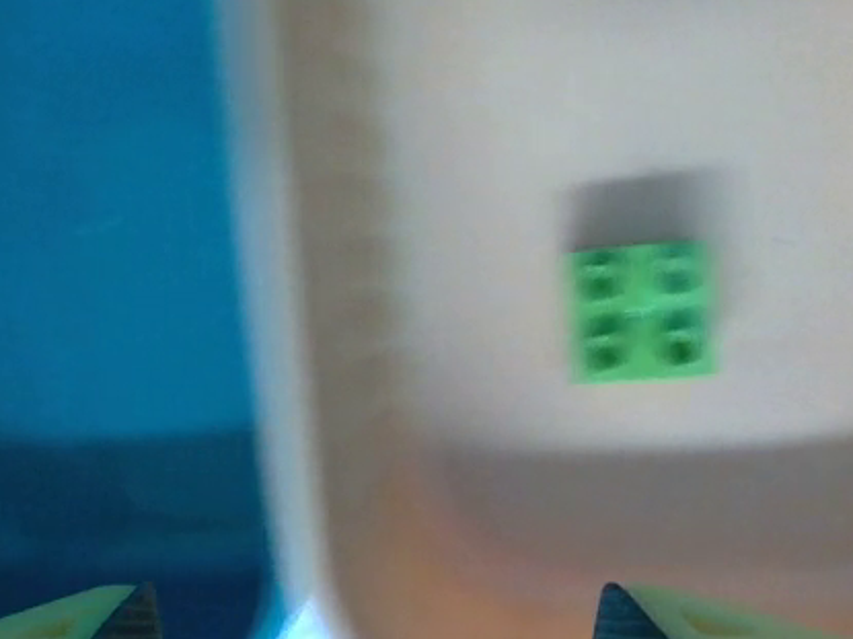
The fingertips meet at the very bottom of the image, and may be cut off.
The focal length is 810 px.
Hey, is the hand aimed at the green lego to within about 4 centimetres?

No

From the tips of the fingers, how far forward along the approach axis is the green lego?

10.1 centimetres from the fingertips.

